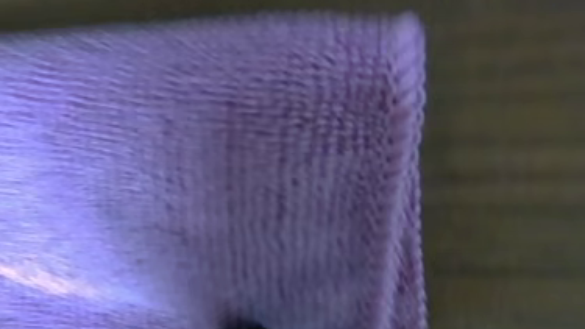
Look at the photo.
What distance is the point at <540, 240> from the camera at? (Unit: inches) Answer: 4.0 inches
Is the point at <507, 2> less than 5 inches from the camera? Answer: yes
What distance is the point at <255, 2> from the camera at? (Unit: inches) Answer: 4.0 inches
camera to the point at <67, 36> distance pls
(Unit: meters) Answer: 0.104 meters
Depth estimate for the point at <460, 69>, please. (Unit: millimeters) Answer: 100 millimeters
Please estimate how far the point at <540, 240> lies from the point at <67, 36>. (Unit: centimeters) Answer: 10.3 centimeters
